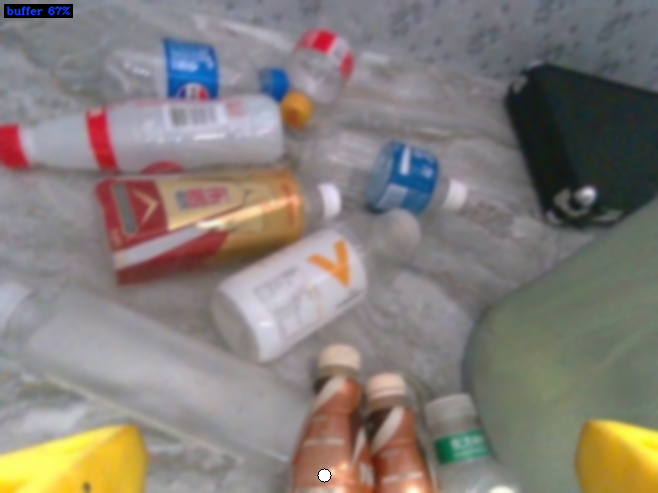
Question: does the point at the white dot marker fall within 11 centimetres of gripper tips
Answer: No.

